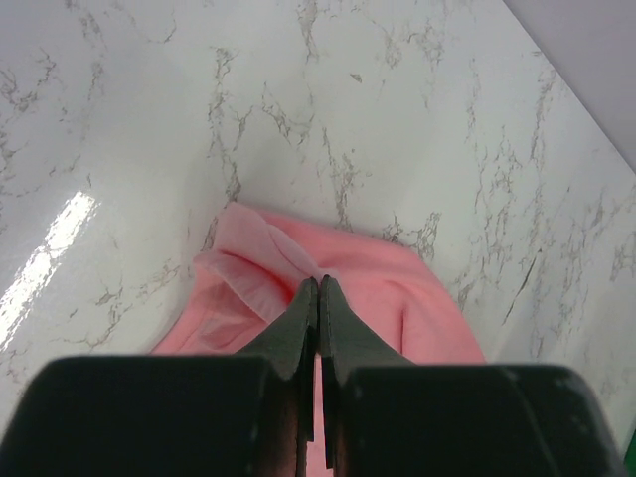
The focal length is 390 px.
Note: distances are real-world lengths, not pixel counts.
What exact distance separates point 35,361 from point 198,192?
15.7 centimetres

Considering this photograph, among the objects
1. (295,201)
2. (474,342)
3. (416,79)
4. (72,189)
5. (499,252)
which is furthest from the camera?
(499,252)

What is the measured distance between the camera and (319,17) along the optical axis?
313mm

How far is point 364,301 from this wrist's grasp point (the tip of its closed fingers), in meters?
0.203

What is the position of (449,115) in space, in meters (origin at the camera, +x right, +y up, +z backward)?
(0.122, 0.121, -0.376)

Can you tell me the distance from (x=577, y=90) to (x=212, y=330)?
1.536 ft

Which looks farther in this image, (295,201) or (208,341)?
(295,201)

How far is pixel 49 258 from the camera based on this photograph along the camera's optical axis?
0.839 feet

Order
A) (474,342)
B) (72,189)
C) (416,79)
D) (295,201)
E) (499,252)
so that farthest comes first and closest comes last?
(499,252) > (474,342) > (416,79) > (295,201) > (72,189)

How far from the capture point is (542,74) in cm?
42.2

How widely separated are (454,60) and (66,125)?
33.2cm

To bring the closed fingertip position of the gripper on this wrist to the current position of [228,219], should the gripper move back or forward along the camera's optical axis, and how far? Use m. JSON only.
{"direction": "forward", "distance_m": 0.131}

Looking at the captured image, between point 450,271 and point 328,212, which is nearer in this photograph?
point 328,212

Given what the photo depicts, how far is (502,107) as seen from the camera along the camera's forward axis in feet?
1.322

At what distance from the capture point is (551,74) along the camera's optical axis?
427 mm

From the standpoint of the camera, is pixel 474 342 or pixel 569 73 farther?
pixel 569 73

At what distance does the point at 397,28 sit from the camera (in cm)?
34.3

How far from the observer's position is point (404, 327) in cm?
36.3

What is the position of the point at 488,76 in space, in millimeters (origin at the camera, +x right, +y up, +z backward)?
(167, 166, -391)

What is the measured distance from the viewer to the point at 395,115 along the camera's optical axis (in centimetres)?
35.1

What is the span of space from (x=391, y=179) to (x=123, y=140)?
21.9cm

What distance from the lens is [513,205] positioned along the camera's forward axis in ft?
1.392

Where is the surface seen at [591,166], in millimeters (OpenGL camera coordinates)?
(329, 90, -473)

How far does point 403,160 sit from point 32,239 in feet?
0.968

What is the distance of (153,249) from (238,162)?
0.090 m

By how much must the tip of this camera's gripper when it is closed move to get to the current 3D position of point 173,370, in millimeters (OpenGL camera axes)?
(-11, 7, 115)

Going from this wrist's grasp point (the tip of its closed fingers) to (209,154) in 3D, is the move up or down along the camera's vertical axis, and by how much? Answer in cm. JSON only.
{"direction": "up", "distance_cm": 8.2}
